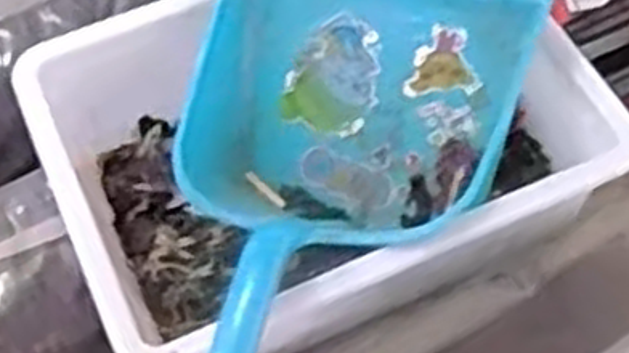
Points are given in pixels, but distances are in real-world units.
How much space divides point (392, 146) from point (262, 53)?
11.3 cm

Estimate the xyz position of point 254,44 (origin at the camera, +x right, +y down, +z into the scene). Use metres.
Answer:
(-0.042, -0.092, 0.770)

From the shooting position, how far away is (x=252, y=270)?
0.61 metres

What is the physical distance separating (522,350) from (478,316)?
0.138 ft

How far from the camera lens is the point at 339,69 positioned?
0.76 metres

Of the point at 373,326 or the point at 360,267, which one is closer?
the point at 360,267

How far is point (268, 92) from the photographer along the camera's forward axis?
77.1 cm

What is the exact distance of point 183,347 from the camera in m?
0.63

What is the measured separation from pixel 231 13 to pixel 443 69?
0.15 meters

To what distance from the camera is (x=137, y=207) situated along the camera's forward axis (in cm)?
78.5

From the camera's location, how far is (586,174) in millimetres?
682

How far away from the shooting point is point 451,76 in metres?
0.74

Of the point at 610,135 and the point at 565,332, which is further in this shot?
the point at 565,332

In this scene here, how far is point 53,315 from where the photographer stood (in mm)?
778

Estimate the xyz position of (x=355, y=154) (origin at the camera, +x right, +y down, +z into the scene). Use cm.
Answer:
(2.8, -1.5, 75.4)

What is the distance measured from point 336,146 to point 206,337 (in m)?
0.19

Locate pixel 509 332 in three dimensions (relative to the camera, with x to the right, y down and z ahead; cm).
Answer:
(13.6, 10.9, 75.6)

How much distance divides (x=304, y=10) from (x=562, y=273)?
0.847 ft

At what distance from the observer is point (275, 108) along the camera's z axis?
2.530 feet

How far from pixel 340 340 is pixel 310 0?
23.5 cm

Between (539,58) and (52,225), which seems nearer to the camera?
(539,58)
